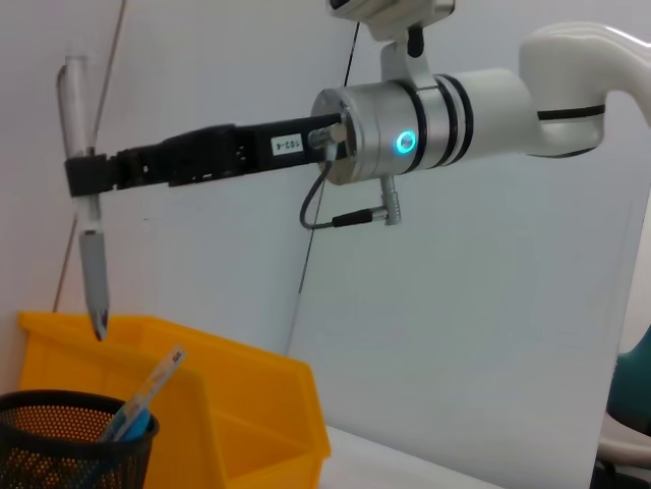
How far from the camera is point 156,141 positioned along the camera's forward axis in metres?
0.562

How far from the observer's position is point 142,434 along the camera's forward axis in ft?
1.009

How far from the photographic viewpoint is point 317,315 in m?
0.840

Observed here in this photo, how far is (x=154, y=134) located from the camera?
1.830 feet

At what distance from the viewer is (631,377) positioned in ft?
4.886

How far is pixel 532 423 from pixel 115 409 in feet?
1.707

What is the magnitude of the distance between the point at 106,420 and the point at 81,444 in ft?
0.247

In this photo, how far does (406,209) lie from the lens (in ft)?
2.621

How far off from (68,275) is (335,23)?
0.473m

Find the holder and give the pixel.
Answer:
(74, 440)

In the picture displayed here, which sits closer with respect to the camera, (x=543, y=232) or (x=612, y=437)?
(x=543, y=232)

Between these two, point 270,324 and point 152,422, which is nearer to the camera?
point 152,422

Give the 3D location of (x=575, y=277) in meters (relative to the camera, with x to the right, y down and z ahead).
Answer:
(0.291, 0.035, 0.709)

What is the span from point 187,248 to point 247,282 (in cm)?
12.6

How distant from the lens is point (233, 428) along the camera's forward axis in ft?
1.695

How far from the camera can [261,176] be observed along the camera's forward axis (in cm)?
71.9

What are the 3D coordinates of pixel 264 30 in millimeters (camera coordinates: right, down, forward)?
(-57, -231, 664)

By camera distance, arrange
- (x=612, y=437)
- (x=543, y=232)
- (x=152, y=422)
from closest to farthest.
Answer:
(x=152, y=422), (x=543, y=232), (x=612, y=437)
